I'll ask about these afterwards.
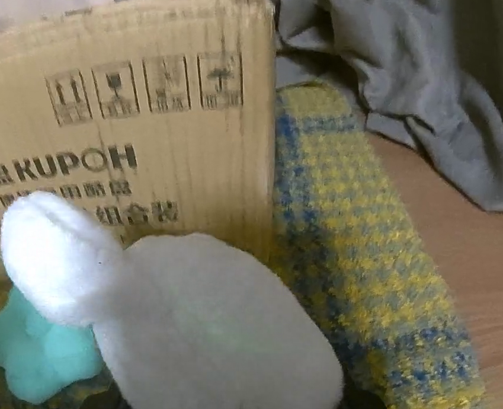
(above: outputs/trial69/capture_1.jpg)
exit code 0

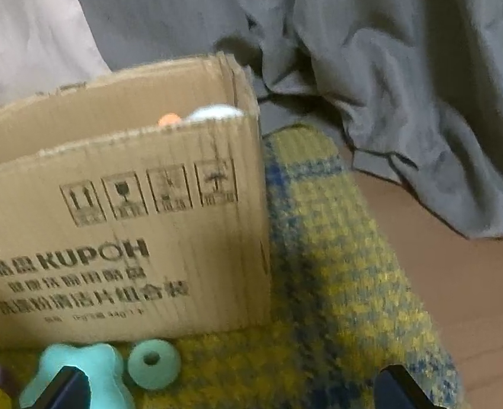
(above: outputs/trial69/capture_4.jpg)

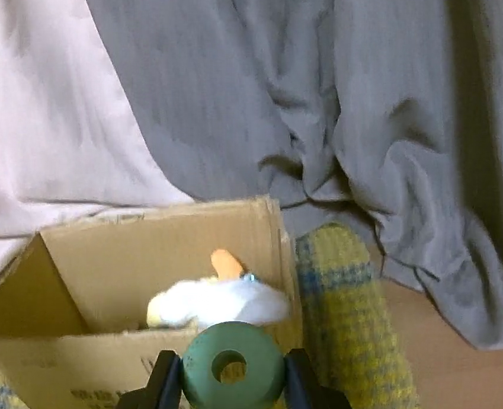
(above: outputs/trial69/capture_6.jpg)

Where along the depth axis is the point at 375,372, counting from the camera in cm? 30.5 centimetres
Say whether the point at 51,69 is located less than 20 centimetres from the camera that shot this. no
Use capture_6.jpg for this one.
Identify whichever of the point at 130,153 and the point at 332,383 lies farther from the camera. the point at 130,153
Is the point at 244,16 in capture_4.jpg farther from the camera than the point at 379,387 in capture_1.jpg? yes
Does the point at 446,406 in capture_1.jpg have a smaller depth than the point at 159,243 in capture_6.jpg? yes
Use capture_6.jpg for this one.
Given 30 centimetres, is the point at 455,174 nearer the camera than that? no
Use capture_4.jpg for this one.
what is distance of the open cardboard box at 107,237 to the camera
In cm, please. 17.5 centimetres
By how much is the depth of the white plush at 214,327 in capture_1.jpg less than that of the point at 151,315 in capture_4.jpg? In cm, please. 14.1 centimetres
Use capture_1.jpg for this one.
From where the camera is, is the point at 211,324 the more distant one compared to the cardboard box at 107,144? no
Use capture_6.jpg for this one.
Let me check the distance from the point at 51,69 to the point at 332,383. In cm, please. 45.6 centimetres
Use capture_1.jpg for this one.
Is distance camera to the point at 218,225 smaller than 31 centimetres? yes
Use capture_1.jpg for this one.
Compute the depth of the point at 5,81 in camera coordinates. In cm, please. 12.5 centimetres
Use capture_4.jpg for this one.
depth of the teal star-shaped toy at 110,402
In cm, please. 17.3 centimetres
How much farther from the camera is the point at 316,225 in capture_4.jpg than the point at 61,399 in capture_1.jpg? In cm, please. 17.6 centimetres
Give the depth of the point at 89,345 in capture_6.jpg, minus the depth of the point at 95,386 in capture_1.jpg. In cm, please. 2.9 centimetres
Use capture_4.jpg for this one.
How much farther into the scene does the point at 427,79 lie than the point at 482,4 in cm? 15.4 centimetres
